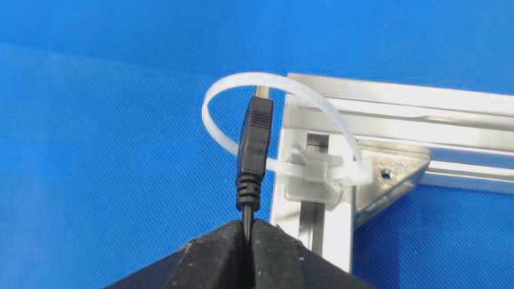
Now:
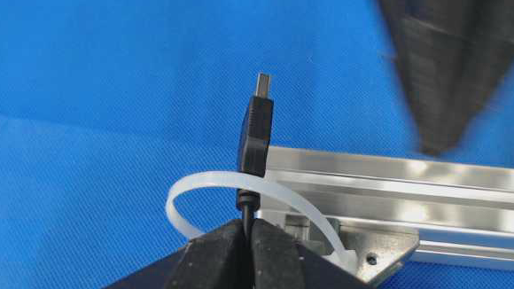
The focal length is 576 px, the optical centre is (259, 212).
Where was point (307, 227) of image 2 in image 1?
[326, 145]
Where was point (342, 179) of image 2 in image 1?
[359, 103]
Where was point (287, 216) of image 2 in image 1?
[309, 136]
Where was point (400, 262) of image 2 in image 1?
[411, 183]
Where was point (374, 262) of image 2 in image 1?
[388, 178]
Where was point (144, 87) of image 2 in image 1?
[167, 25]
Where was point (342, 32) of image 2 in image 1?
out of view
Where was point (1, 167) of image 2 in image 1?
[33, 98]
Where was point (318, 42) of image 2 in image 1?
out of view
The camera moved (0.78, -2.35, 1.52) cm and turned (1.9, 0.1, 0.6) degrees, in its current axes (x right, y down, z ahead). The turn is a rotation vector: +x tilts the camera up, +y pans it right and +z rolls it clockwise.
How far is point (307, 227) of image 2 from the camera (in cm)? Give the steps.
In image 1: (326, 145)
Lens distortion: small
Without the rotation = (326, 145) rotated by (-1.9, -0.1, -0.6) degrees = (324, 164)
Parallax in y = 164 - 227 = -63 px
Pixels from centre = 164 - 212 = -48 px
Depth = (focal length * move down - pixels from centre * move ahead) / parallax = (576 * (-2.35) - (-48) * 1.52) / (-63) = (-1353.6 - (-72.96)) / (-63) = -1280.64 / (-63) = 20.3 cm
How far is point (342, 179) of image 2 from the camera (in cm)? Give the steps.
In image 1: (359, 103)
Lens distortion: small
Without the rotation = (359, 103) rotated by (-1.9, -0.1, -0.6) degrees = (356, 122)
Parallax in y = 122 - 179 = -57 px
Pixels from centre = 122 - 212 = -90 px
Depth = (focal length * move down - pixels from centre * move ahead) / parallax = (576 * (-2.35) - (-90) * 1.52) / (-57) = (-1353.6 - (-136.8)) / (-57) = -1216.8 / (-57) = 21.3 cm
